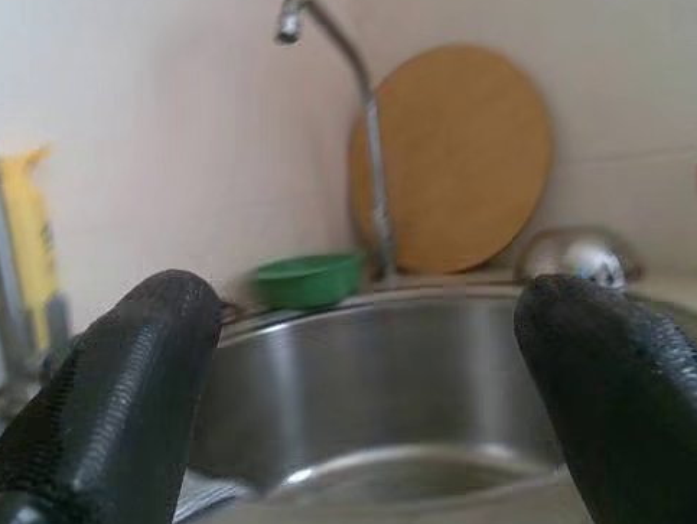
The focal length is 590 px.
<question>How far away does the yellow bottle sit from the point where this was shot?</question>
<answer>45.7 cm</answer>
<question>Along the optical axis, what's the offset from pixel (234, 370) to pixel (264, 267)?</question>
<answer>15.1 cm</answer>
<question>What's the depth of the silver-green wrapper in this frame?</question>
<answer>not in this picture</answer>
